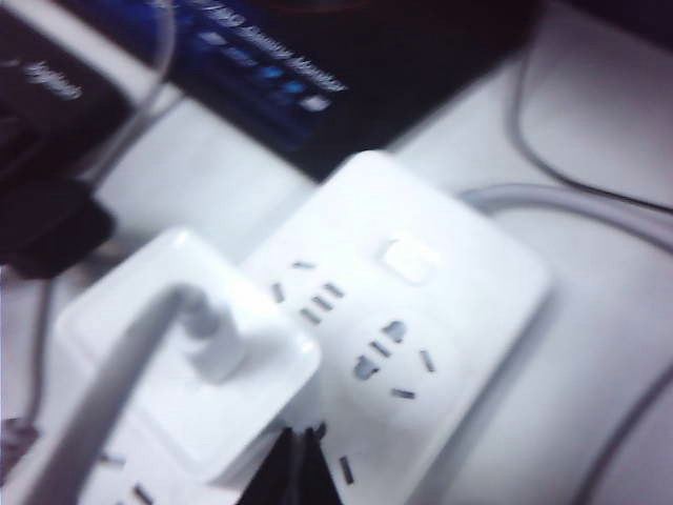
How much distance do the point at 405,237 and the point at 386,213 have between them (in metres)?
0.012

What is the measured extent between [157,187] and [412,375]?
5.60 inches

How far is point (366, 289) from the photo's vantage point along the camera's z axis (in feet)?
0.555

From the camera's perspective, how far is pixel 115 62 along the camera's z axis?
0.817 ft

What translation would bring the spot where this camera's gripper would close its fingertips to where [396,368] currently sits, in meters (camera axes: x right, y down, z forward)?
(0.027, 0.002, 0.063)

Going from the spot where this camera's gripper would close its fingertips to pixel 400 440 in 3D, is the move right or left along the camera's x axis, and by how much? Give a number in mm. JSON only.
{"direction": "right", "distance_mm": 27}

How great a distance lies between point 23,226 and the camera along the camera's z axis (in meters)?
0.164

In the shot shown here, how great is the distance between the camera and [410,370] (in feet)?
0.520

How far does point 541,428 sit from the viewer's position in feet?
0.594

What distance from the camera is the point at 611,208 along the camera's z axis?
0.229 meters

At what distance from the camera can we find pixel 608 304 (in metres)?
0.206

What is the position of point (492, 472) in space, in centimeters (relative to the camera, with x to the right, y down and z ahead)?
(5.4, 8.0, 17.3)

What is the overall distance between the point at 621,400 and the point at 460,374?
3.07 inches

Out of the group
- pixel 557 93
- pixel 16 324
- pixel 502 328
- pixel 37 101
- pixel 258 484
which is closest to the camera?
pixel 258 484

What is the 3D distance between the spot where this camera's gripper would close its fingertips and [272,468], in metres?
0.014

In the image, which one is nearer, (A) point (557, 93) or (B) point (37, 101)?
(B) point (37, 101)

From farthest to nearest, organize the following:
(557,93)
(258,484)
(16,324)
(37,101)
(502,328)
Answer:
(557,93), (37,101), (16,324), (502,328), (258,484)

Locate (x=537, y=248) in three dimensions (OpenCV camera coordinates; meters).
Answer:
(0.088, -0.001, 0.217)

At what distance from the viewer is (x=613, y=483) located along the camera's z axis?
173 mm

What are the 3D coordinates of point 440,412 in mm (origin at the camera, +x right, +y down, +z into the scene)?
(31, 52, 154)

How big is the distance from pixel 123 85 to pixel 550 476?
257 millimetres

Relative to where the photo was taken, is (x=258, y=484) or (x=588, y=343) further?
(x=588, y=343)

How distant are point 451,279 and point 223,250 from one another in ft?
0.319

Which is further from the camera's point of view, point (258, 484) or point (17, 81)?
point (17, 81)

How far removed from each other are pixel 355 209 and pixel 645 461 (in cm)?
14.3

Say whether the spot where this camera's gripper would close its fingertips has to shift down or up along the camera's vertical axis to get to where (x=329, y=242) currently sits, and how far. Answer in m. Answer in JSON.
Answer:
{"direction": "up", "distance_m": 0.040}

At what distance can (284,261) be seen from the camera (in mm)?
174
